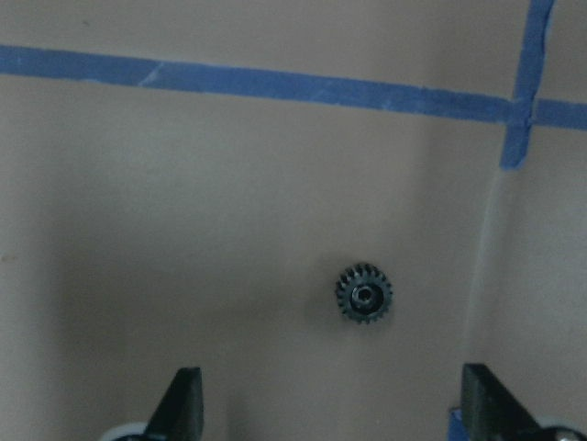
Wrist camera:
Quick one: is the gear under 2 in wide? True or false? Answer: True
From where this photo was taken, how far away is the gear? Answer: 6.6 in
